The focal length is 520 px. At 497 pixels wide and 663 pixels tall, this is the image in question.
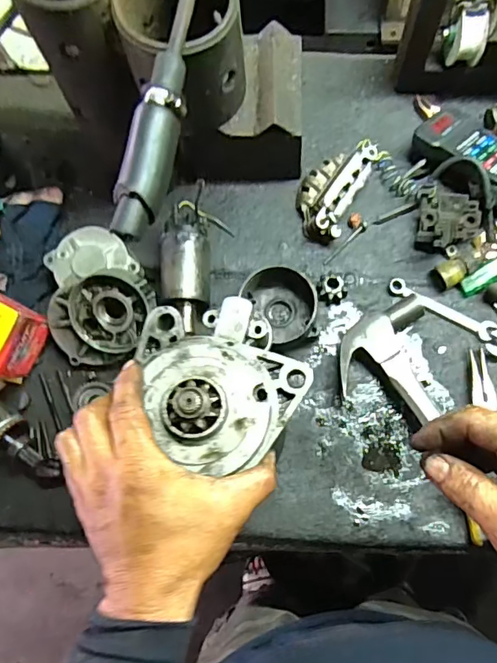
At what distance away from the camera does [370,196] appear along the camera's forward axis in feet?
1.994

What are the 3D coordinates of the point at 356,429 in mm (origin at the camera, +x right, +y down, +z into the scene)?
(115, 106, 532)

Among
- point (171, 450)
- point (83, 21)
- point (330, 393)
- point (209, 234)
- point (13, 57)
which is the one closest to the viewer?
point (171, 450)

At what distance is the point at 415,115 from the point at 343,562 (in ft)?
2.495

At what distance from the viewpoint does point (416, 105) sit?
64.0 cm

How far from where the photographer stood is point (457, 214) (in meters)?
0.553

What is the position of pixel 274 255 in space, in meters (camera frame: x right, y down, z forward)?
(0.032, -0.081, 0.596)

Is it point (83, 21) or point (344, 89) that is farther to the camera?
point (344, 89)

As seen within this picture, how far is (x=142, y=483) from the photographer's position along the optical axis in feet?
1.007

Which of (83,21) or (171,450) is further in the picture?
(83,21)

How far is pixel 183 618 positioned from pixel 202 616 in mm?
957

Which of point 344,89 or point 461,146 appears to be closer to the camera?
point 461,146

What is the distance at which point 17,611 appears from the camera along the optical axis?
128.0 cm

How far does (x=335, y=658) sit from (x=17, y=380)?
0.431 metres

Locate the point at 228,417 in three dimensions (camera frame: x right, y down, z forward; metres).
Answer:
(-0.013, 0.061, 0.351)

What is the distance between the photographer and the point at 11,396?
22.22 inches

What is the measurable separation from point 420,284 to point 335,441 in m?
0.201

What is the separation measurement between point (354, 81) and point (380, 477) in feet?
1.519

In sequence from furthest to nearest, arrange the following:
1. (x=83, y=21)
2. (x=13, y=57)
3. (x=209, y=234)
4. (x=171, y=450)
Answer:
(x=13, y=57) → (x=209, y=234) → (x=83, y=21) → (x=171, y=450)

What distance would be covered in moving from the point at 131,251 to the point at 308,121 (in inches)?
10.16

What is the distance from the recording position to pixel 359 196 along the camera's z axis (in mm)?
610

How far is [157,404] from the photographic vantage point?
1.189 feet

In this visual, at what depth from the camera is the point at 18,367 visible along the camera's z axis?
545mm
